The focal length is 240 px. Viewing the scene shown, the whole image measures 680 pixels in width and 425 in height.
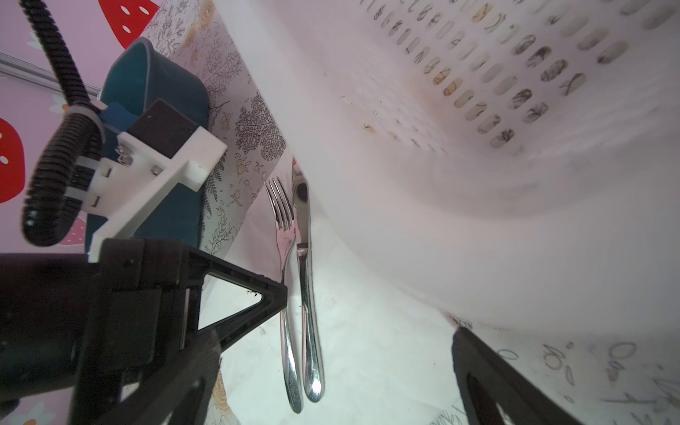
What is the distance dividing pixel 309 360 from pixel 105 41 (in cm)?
70.9

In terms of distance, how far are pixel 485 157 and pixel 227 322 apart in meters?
0.174

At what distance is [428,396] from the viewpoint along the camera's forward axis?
13.0cm

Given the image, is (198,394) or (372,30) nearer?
(198,394)

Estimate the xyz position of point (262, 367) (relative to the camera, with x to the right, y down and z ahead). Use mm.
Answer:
(-62, 125, 199)

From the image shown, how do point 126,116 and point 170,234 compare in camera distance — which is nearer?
point 126,116

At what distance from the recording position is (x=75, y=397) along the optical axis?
0.266 feet

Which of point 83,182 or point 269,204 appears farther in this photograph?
point 269,204

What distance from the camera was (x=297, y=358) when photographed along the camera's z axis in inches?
7.09

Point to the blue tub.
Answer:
[147,81]

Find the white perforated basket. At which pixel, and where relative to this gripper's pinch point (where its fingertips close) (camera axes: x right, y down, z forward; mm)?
(479, 111), offset (77, -98, 33)

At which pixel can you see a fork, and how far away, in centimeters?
(284, 258), 19.6 centimeters

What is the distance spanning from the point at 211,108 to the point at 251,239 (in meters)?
0.167

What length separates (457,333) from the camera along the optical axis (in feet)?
0.301

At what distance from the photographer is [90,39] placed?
49.1 cm

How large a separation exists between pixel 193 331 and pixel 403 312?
117mm

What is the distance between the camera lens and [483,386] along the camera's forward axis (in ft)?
0.249

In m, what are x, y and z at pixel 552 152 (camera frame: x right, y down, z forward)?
(0.101, -0.024, 0.111)

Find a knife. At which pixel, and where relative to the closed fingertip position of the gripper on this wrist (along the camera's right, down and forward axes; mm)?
[308,294], offset (-20, 11, 84)

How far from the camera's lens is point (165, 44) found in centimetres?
38.0

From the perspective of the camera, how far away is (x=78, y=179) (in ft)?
0.396
